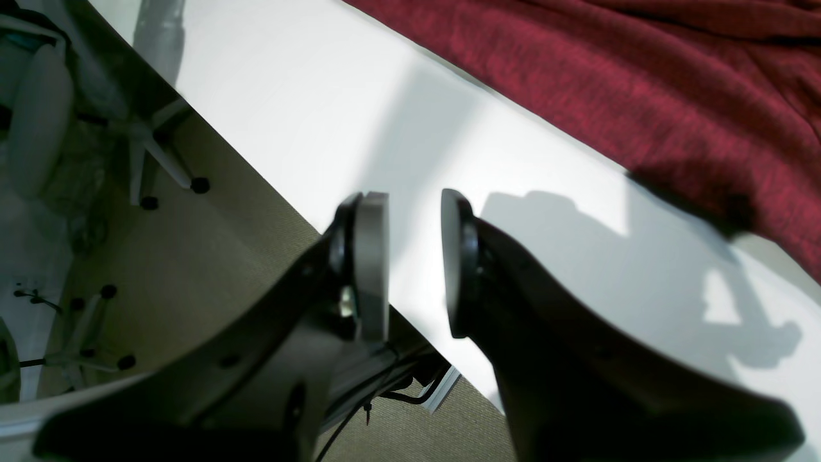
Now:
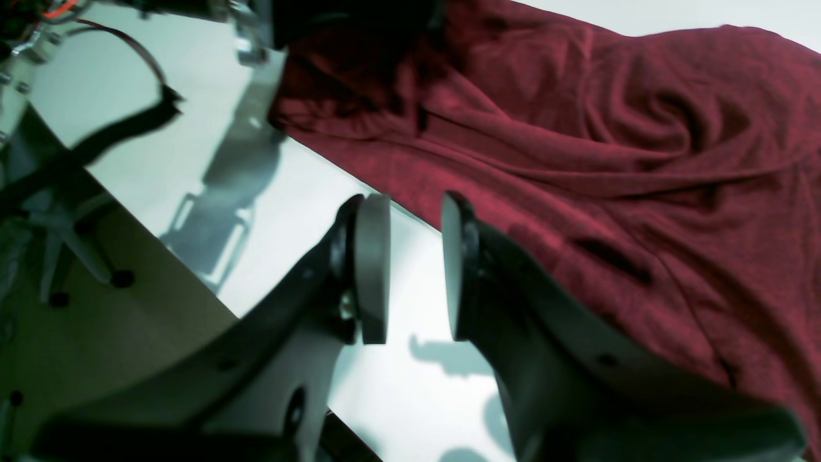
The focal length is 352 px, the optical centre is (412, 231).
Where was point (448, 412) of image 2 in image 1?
hidden
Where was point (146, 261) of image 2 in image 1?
[219, 168]
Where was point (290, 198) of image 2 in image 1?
[339, 70]
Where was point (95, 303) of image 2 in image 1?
[179, 207]
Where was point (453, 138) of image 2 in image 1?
out of view
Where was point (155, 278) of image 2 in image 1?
[227, 185]
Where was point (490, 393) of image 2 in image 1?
hidden
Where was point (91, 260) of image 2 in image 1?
[171, 167]
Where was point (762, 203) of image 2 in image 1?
out of view
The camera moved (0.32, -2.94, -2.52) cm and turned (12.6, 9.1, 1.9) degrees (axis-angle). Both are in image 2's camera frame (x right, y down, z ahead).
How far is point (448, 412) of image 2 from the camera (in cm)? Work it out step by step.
Same point in image 1: hidden, so can't triangulate
Depth by eye ≈ 21.3 cm
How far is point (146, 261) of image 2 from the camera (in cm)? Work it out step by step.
Same point in image 1: (219, 168)
Lens distortion: small
Without the rotation = (219, 168) rotated by (-12.6, -9.1, -1.9) degrees = (141, 252)
Parallax in y = 252 − 261 = -9 px, too small to triangulate
Depth by eye ≈ 109.0 cm
